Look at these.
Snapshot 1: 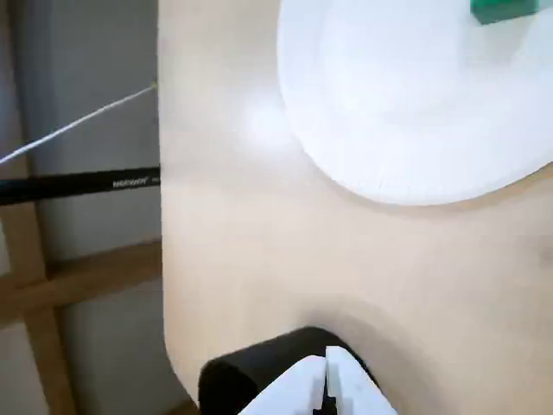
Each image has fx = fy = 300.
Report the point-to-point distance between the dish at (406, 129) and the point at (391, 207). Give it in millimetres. 41
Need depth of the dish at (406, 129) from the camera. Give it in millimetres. 150
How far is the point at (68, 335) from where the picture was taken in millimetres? 722
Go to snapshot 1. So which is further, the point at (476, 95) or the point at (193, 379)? point at (193, 379)
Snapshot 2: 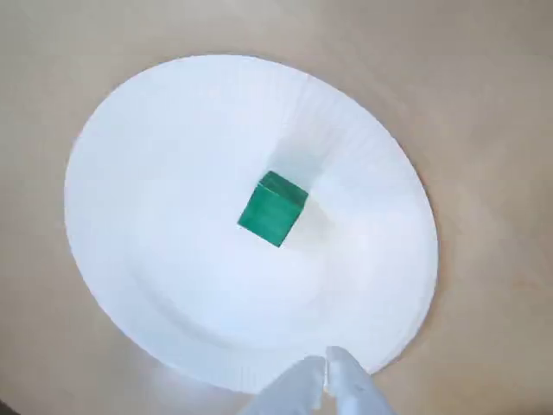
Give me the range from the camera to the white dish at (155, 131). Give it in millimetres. 123
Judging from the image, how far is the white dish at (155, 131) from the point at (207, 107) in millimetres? 25
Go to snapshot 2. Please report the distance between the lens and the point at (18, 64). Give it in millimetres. 120
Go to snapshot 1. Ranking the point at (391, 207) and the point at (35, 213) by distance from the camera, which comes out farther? point at (35, 213)
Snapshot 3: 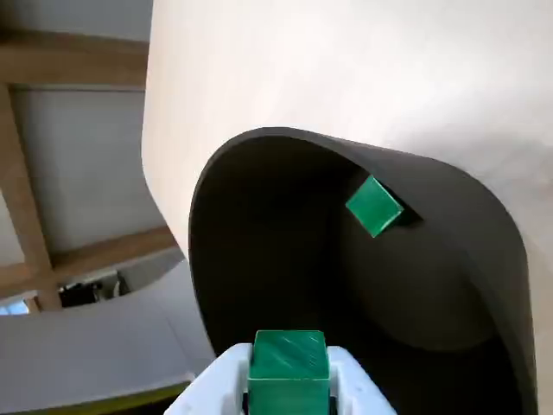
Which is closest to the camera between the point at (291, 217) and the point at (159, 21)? point at (291, 217)
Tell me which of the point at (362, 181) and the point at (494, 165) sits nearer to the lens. point at (494, 165)
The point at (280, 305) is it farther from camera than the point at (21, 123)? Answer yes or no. no
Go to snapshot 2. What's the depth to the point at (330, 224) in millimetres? 130
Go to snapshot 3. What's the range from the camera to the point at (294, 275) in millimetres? 164
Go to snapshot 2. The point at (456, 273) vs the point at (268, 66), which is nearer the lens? point at (268, 66)
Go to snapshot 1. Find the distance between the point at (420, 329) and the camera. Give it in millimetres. 170
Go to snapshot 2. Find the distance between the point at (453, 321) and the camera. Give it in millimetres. 146
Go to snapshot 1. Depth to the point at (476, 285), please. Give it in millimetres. 146
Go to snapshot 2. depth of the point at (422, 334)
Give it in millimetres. 153
